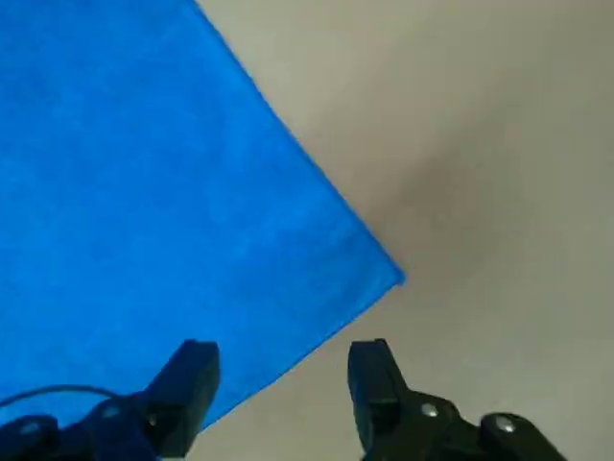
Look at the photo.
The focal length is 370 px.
From the camera's point of view, is the point at (287, 116) or the point at (180, 316) farther away? Tell me briefly. The point at (180, 316) is the farther one.
What depth would a depth sensor at the camera report for the point at (59, 338)? In cm, please. No need to be exact. Tell me briefly. Its depth is about 28 centimetres.
Of the two, the point at (301, 430) and the point at (414, 160), which one is farther back? Tell me briefly. That would be the point at (301, 430).
How far from the point at (140, 205) is the point at (301, 430)? In cm, please. No need to be exact. Tell me briefly. About 23 centimetres apart.
depth from camera for the point at (140, 205)
In cm, please. No need to be exact. Tell me briefly. About 25 centimetres from the camera.
How far away from the viewer does the point at (387, 298) sit? In cm, please. No need to be exact. Tell me briefly. That's 28 centimetres.
Give the 3D distance separating the point at (180, 316) and the point at (387, 298). In cm, please. No need to be exact. Tell me briefly. Roughly 16 centimetres in a straight line.
